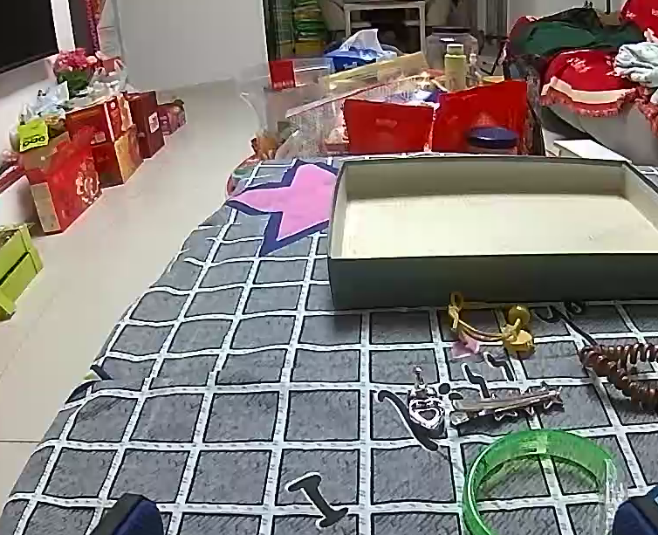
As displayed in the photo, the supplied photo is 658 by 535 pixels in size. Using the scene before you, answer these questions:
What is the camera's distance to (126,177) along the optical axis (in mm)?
2605

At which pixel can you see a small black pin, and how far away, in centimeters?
[318,502], 21.8 centimeters

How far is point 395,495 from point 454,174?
359 mm

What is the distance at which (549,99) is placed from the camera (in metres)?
2.47

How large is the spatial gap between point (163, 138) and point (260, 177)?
2.79 m

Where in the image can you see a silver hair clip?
(476, 402)

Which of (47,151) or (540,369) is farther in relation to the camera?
(47,151)

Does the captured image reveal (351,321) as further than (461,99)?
No

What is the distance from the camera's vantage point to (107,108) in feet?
7.91

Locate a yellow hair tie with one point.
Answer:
(492, 326)

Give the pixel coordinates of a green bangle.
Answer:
(538, 506)

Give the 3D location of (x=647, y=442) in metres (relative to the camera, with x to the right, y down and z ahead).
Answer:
(0.156, 0.082, 0.221)

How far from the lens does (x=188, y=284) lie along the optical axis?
0.41m

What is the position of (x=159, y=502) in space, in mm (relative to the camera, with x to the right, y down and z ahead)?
(-82, 106, 225)

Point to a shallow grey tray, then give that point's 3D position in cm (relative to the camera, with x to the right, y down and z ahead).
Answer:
(518, 279), at (12.1, 0.6, 32.9)

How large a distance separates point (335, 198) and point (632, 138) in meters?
1.71

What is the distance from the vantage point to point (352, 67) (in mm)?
1241

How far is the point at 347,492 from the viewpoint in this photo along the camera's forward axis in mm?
221

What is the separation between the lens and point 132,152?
8.812ft

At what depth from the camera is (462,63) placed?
48.32 inches

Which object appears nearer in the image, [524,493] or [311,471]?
[524,493]

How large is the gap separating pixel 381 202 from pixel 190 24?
4.71 meters
